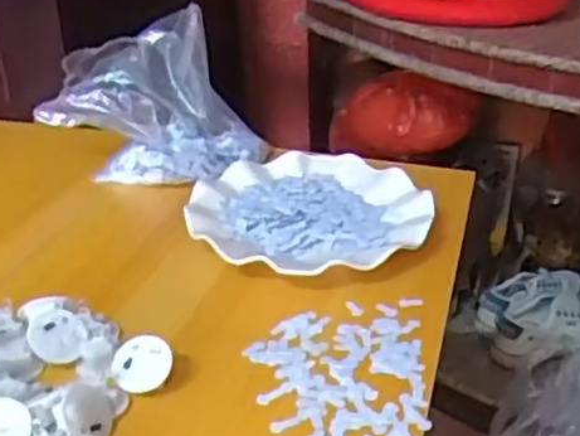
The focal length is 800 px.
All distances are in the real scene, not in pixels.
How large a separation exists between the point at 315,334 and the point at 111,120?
0.298m

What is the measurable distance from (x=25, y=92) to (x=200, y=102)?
0.760ft

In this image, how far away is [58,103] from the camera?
0.699 metres

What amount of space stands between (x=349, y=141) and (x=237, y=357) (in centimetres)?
74.8

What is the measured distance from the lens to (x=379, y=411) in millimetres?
438

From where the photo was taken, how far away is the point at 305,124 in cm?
141.3

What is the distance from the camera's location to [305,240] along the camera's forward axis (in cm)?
59.3

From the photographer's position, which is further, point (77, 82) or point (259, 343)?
point (77, 82)

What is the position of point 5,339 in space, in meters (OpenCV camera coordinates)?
(-0.167, 0.073, 0.501)

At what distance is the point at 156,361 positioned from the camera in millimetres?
457

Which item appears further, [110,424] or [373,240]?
[373,240]

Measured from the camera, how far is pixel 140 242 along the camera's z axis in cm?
60.1

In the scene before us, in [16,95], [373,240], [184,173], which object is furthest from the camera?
[16,95]

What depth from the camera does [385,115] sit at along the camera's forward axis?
1.161 m

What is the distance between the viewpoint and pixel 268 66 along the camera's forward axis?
51.67 inches

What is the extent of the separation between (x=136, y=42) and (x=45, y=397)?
0.371 meters

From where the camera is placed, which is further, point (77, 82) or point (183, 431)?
point (77, 82)

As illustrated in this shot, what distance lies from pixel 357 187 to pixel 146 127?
184 millimetres

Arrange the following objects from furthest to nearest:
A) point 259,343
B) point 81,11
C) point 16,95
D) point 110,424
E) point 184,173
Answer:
point 81,11
point 16,95
point 184,173
point 259,343
point 110,424

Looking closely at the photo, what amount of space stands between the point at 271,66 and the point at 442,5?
0.389 meters

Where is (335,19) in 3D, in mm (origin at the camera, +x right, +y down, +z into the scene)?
(70, -292, 1190)

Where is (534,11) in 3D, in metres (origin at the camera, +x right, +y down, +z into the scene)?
(0.314, -0.265, 0.999)

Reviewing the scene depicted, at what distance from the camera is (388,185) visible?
2.155ft
